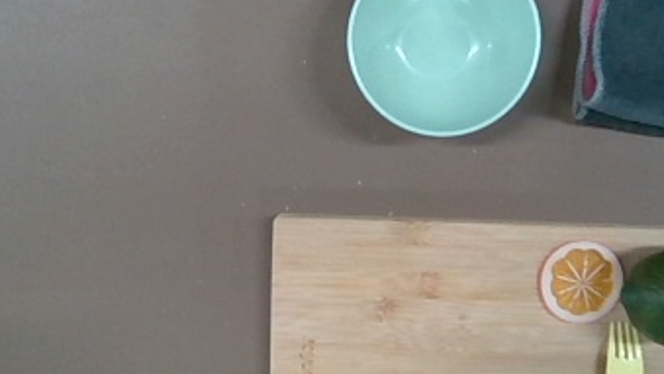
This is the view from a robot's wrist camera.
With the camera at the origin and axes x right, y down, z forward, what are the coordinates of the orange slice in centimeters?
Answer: [17.2, 7.2, 52.0]
